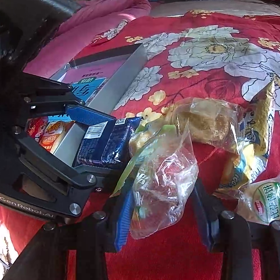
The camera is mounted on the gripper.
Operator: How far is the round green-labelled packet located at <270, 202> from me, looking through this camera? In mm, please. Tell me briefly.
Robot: Maybe 70 mm.
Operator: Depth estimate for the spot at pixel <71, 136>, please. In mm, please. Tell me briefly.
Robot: 173 mm.
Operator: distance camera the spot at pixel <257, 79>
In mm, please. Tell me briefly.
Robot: That's 148 mm.
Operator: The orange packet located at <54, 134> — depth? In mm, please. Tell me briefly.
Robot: Depth: 189 mm.
